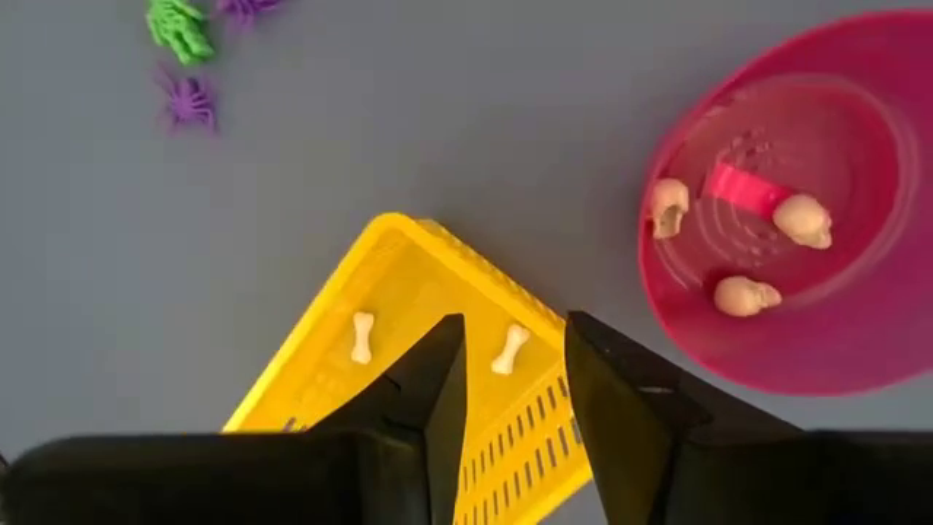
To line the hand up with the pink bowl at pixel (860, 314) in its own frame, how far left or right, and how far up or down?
right 0.136 m, down 0.025 m

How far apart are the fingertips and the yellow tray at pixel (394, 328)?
0.118 m

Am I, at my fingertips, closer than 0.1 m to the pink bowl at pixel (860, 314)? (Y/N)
N

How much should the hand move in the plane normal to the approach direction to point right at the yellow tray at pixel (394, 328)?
left 0.044 m, down 0.050 m

